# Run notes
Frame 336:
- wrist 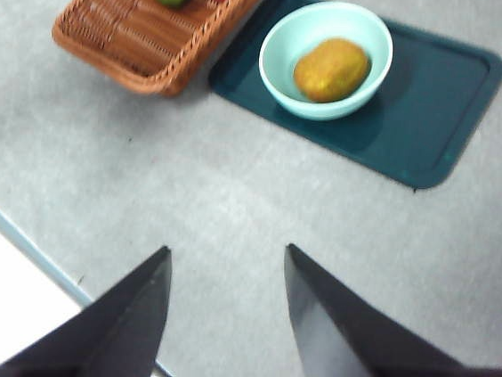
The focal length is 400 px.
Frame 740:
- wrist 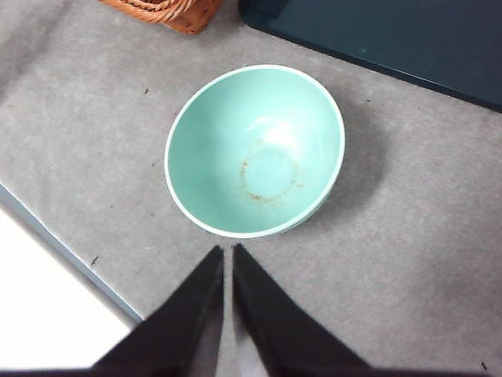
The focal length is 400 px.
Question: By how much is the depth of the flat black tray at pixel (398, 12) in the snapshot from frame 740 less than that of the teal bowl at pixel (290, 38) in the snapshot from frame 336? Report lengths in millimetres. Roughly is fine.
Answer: 100 mm

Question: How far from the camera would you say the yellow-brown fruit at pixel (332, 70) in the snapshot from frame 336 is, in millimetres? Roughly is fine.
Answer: 375 mm

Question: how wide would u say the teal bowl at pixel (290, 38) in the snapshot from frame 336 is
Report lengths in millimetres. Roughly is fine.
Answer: 121 mm

